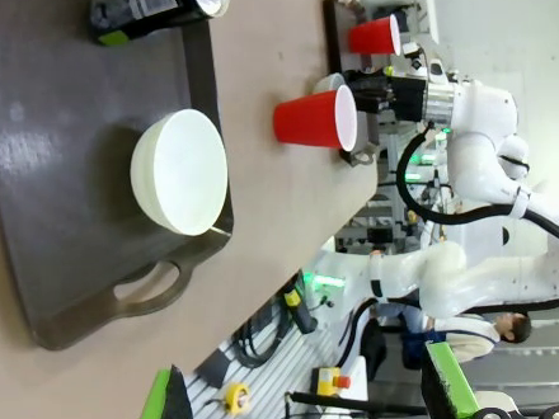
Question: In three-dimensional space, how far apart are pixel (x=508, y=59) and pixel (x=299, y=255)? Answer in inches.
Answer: 182.0 in

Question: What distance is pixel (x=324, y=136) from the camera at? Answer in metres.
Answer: 0.636 m

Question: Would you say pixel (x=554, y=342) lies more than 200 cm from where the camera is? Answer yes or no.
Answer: yes

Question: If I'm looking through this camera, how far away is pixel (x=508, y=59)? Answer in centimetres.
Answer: 433.3 cm

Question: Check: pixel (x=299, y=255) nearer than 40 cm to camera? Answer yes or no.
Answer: no

